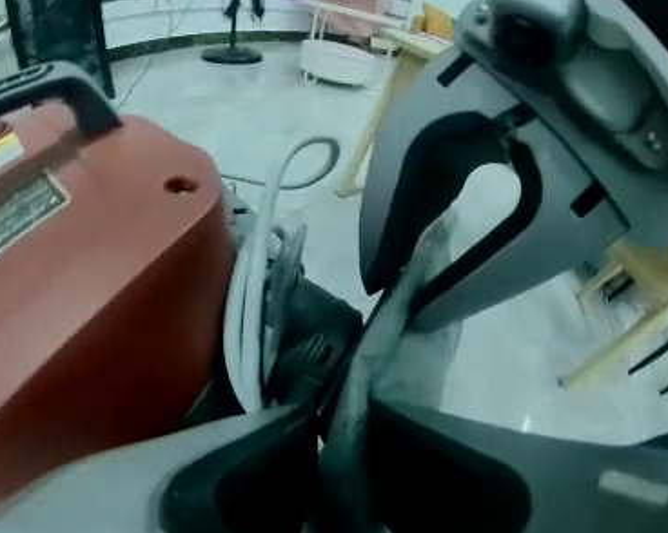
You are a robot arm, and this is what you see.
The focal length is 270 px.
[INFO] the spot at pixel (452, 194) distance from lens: 5.9 in
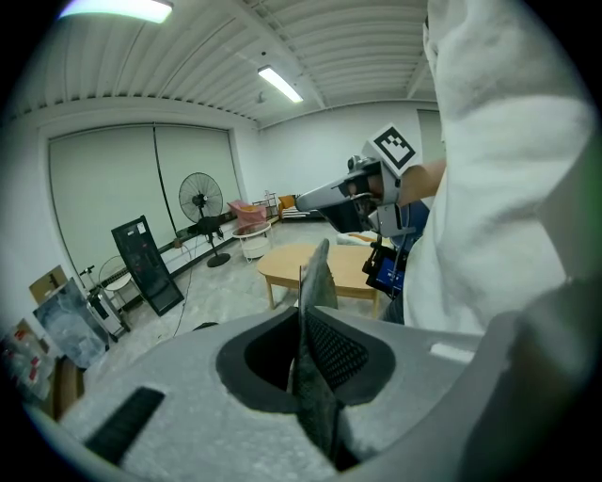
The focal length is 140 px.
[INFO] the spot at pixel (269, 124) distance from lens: 129.3 in
